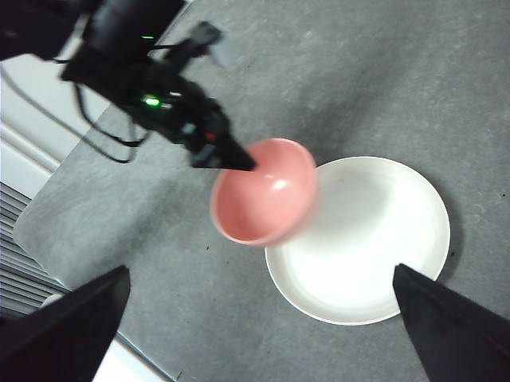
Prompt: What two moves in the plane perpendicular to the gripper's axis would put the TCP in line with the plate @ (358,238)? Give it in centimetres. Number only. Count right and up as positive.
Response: +11.0, -12.7

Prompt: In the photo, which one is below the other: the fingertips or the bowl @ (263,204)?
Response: the fingertips

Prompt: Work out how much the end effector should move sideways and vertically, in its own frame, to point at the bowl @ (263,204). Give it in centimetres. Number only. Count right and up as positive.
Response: +0.2, -10.1

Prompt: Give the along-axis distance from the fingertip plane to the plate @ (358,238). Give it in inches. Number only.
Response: 10.1

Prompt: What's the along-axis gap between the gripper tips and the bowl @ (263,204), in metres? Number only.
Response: 0.294

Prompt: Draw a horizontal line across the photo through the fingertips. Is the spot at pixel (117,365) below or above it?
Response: below

